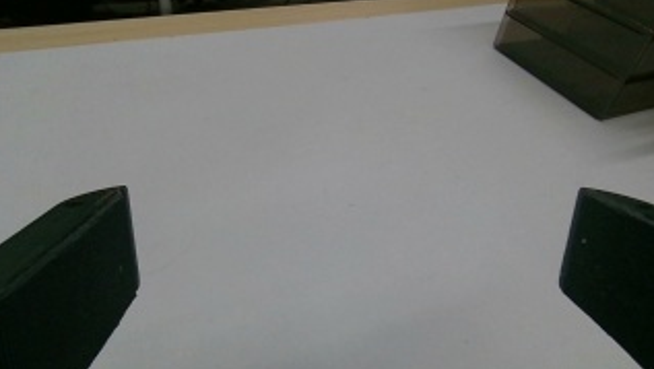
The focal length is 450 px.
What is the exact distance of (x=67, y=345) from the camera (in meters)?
0.066

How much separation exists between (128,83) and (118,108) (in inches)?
1.28

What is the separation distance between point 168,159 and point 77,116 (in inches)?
2.99

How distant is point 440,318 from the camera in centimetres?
20.5

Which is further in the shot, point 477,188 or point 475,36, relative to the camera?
point 475,36

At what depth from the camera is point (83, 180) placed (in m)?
0.245

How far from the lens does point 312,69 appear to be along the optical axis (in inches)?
14.48

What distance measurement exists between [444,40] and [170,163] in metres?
0.302

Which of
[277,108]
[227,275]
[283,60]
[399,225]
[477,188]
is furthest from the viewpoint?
[283,60]

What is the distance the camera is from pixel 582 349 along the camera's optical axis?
0.201 m

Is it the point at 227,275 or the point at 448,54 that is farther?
the point at 448,54

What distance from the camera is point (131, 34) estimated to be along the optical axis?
448 mm

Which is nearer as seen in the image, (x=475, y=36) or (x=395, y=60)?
(x=395, y=60)

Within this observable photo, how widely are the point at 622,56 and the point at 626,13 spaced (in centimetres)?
3.0

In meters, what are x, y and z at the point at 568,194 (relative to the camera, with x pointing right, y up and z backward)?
(0.152, -0.007, -0.284)

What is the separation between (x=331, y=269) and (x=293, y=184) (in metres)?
0.063

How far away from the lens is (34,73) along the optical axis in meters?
0.319

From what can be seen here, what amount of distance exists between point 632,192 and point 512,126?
8.9 centimetres

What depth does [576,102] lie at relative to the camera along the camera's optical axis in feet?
1.220

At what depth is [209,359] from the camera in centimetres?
17.8

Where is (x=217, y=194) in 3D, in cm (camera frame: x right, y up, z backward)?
(-6.1, -0.6, -24.8)

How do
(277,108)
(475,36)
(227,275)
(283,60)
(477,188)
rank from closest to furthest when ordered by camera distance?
(227,275), (477,188), (277,108), (283,60), (475,36)

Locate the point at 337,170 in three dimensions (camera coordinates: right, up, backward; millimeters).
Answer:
(6, 9, -276)
